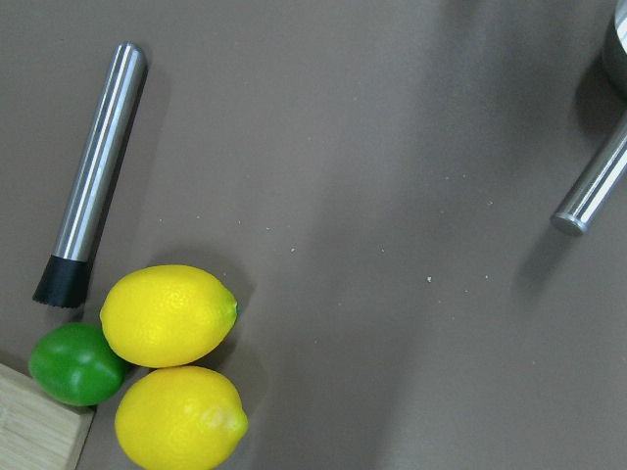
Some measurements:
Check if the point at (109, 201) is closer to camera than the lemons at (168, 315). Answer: No
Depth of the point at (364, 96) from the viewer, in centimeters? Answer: 32.9
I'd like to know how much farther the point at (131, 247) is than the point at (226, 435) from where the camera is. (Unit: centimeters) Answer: 7.5
